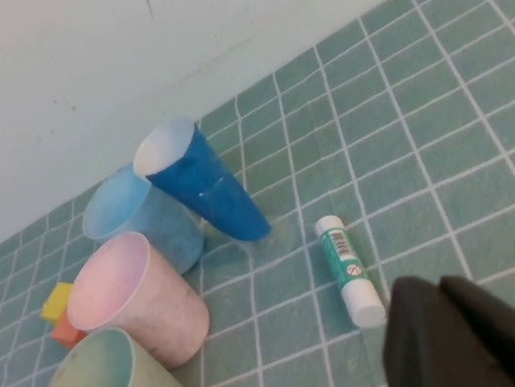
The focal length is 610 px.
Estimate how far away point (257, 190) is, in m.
0.53
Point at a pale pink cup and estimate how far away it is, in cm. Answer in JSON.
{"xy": [163, 311], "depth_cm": 42.5}
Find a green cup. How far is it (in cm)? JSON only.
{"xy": [106, 359], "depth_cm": 40.7}
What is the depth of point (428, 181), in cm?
41.8
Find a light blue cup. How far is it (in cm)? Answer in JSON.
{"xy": [126, 204], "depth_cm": 51.6}
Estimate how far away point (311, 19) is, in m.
0.60
